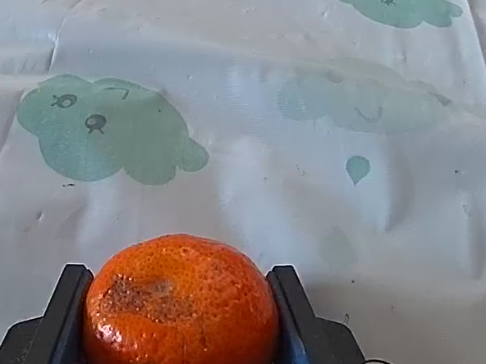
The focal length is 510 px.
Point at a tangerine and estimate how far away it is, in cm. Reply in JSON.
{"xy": [181, 327], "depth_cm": 9.1}
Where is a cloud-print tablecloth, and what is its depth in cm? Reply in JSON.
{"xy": [263, 53], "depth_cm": 17.5}
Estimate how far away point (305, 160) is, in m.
0.15
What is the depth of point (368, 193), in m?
0.14
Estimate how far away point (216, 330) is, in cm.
9.1
